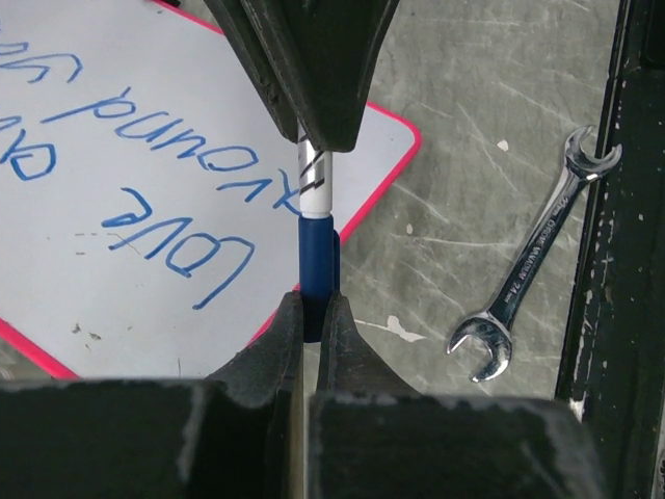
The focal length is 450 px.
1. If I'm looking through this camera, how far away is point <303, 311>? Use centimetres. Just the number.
13
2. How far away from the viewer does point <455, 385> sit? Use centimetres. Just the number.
34
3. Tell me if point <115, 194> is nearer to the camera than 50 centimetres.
yes
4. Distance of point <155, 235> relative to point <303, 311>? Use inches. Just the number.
7
